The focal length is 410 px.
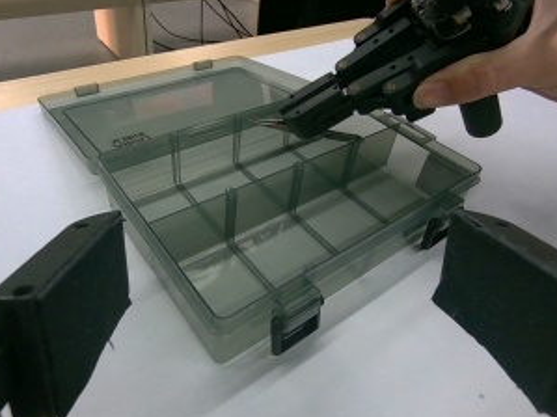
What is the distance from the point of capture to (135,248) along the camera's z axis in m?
0.229

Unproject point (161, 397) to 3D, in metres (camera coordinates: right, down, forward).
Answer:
(-0.051, 0.081, 0.171)

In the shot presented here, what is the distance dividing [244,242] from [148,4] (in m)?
1.533

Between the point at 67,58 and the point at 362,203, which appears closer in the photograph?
the point at 362,203

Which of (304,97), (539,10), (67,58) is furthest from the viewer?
(67,58)

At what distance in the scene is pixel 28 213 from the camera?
236mm

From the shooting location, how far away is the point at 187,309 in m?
0.195

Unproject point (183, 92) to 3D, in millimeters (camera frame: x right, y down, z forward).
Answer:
(-87, -106, 361)

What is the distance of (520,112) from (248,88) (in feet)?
0.934

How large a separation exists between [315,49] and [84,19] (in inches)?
80.88

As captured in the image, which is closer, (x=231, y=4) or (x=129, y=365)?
(x=129, y=365)

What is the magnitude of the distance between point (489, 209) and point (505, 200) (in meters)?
0.023

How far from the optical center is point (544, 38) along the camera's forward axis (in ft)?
0.658

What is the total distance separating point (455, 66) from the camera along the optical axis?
0.214 metres

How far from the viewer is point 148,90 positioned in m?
0.353

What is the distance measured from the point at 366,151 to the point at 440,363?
141mm

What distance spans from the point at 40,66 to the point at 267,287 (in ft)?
6.089

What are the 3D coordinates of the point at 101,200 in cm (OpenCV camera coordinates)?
(-11.5, -0.5, 25.4)

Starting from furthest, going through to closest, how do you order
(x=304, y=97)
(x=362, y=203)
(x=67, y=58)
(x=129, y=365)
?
1. (x=67, y=58)
2. (x=362, y=203)
3. (x=304, y=97)
4. (x=129, y=365)

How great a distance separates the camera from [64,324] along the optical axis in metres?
0.068

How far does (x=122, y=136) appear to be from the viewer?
0.295 m

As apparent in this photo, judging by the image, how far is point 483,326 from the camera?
0.291 feet

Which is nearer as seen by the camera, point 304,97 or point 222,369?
point 222,369
